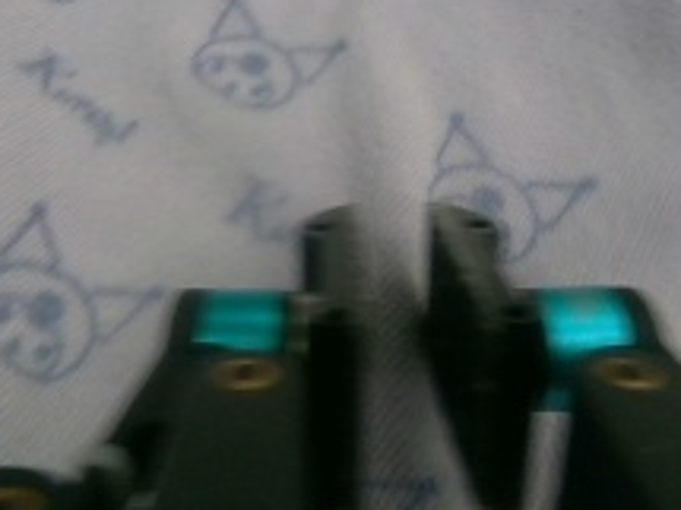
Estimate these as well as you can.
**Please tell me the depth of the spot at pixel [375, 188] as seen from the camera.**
11.1 centimeters

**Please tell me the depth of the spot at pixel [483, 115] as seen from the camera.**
11.9 centimeters

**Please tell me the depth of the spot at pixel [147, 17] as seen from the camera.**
13.9 centimeters

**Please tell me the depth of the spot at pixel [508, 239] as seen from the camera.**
10.6 centimeters

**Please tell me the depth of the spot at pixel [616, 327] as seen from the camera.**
7.8 centimeters

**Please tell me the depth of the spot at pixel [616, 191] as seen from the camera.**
11.2 centimeters

